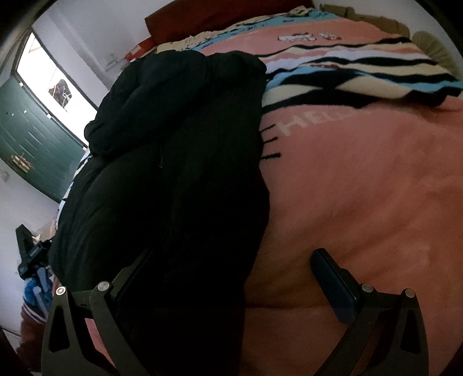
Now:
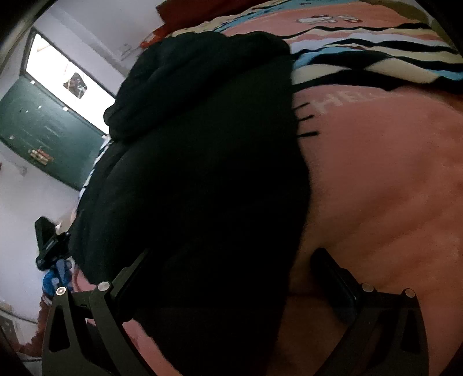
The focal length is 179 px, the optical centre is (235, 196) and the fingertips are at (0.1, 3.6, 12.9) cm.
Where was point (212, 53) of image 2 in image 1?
[190, 73]
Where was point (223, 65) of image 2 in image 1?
[199, 87]
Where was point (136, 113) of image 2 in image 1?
[115, 131]
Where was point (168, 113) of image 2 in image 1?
[144, 133]
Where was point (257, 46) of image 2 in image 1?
[233, 67]
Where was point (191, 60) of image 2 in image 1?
[169, 81]
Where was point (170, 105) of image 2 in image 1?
[146, 125]
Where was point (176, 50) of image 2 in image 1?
[157, 69]
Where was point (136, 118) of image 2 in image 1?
[115, 136]
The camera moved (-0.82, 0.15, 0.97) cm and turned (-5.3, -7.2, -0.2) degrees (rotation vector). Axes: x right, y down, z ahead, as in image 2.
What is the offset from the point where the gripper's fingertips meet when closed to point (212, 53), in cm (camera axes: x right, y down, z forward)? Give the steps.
In image 1: (190, 73)
Lens distortion: too large to triangulate
Depth ~ 17.5 cm
Right of the camera ~ -3.0 cm
Down from the camera ~ -18.7 cm
Offset = (right, down, depth) - fingertips = (-3.0, -18.7, 17.5) - (0.1, 3.6, 12.9) = (-3.1, -22.3, 4.6) cm
Between the fingers? no
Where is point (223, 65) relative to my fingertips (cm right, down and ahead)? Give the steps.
In image 1: (199, 87)
Lens distortion: too large to triangulate
Depth ~ 17.7 cm
Right of the camera ~ -1.5 cm
Down from the camera ~ -16.3 cm
Offset = (right, down, depth) - fingertips = (-1.5, -16.3, 17.7) - (0.1, 3.6, 12.9) = (-1.6, -19.9, 4.8) cm
Between the fingers? no
